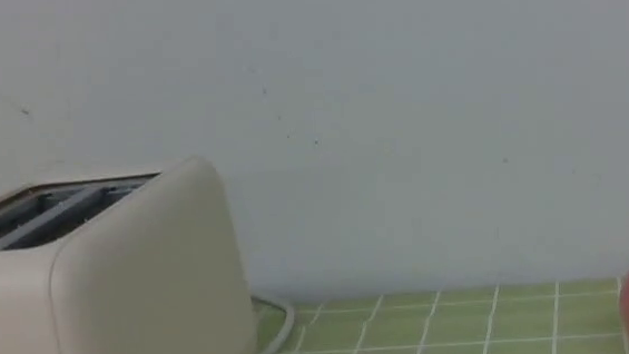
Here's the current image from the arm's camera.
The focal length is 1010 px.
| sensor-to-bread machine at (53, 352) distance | 0.49 m |
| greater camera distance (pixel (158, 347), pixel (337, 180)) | pixel (337, 180) |
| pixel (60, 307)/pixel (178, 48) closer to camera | pixel (60, 307) |
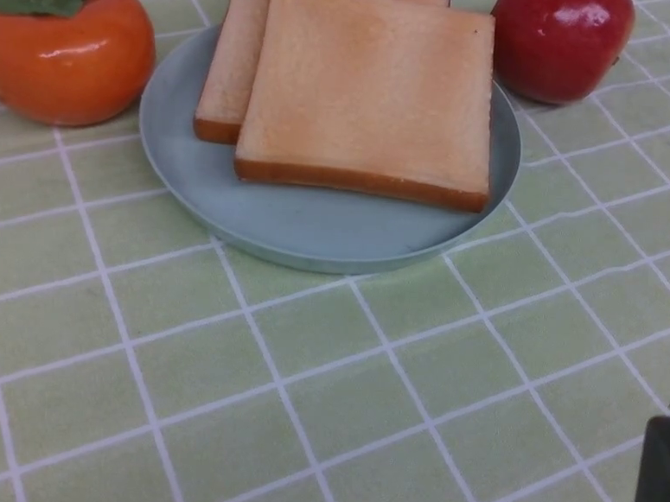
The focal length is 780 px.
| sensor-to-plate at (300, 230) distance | 0.36 m |
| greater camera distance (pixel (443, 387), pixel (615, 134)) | pixel (615, 134) |
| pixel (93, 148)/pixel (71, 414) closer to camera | pixel (71, 414) |
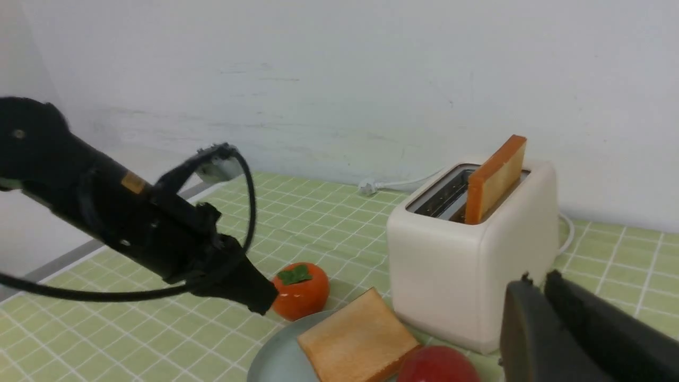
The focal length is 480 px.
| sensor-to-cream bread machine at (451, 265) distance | 0.50 m |
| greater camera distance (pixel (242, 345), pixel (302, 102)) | pixel (302, 102) |
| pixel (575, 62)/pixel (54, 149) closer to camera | pixel (54, 149) |
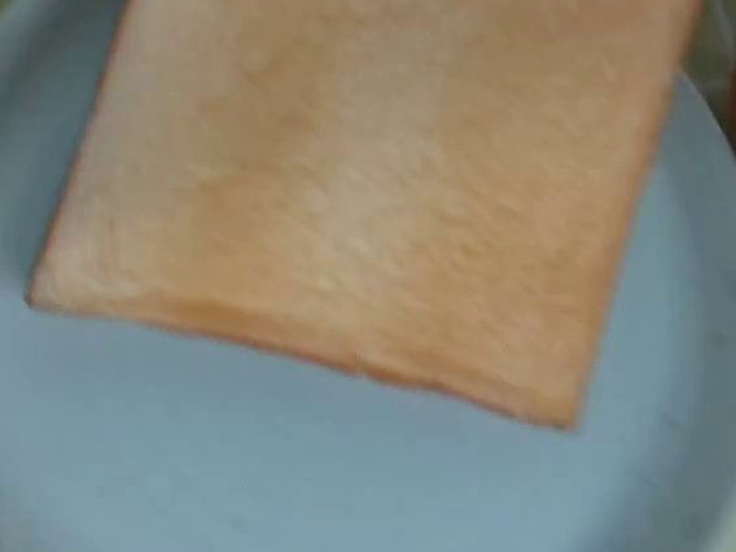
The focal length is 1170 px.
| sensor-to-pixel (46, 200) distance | 0.25 m |
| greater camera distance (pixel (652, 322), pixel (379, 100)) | pixel (652, 322) |
